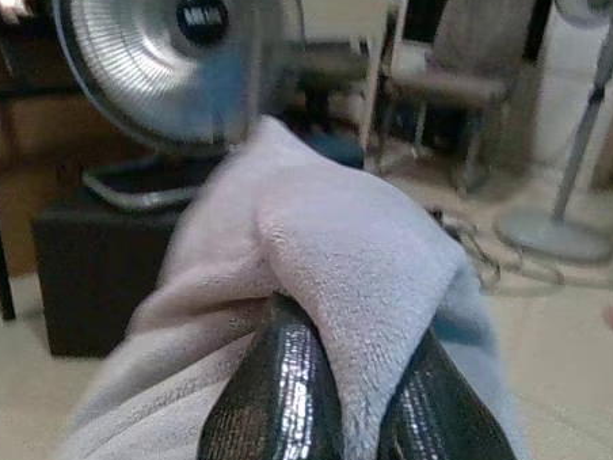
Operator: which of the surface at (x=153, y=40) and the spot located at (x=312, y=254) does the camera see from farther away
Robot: Comparing the surface at (x=153, y=40) with the spot located at (x=312, y=254), the object at greater depth is the surface at (x=153, y=40).
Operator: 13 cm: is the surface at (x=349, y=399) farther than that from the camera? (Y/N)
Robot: N.
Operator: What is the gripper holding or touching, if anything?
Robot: A light-coloured fuzzy cloth.
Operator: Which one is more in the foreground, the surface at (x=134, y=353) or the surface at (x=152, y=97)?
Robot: In this photo, of the surface at (x=134, y=353) and the surface at (x=152, y=97), the one closer to the camera is the surface at (x=134, y=353).
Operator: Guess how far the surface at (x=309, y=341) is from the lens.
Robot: The distance from the camera to the surface at (x=309, y=341) is 6.8 cm.
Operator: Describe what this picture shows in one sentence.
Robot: Two dark gripper fingers hold a pale, fuzzy cloth in a room with a round metallic heater-like appliance on a dark box, a chair, a stand with a round base and cables on a light floor.
